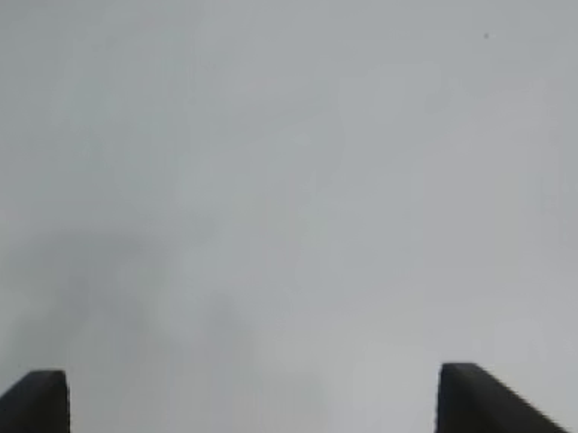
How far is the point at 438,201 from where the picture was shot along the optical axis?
402 mm

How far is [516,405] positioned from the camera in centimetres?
10.4

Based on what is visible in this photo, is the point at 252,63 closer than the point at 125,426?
No

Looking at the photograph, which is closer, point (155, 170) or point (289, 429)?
point (289, 429)

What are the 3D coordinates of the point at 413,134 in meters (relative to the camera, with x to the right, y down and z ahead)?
(0.070, -0.046, 0.436)

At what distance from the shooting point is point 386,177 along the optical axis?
42.0 cm

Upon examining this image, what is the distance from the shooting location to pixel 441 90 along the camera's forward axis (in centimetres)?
45.5

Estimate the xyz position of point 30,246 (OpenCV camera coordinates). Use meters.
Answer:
(-0.152, 0.018, 0.441)

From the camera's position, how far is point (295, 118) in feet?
1.527

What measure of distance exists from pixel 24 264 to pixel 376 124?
21.9 cm

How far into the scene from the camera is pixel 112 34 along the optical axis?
1.862 feet

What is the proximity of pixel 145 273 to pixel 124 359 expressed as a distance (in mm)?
53

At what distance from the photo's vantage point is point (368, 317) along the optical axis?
365 mm

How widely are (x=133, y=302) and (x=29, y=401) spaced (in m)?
0.300

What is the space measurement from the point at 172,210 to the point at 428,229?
0.145 m

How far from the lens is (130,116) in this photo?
0.500 m

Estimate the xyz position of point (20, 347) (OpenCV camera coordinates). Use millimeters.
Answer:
(-142, 69, 395)

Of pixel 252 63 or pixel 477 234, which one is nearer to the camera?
pixel 477 234

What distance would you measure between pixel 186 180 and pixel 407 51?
161 mm

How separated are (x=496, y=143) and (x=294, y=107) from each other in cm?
12.3

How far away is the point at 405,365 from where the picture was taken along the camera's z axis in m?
0.346
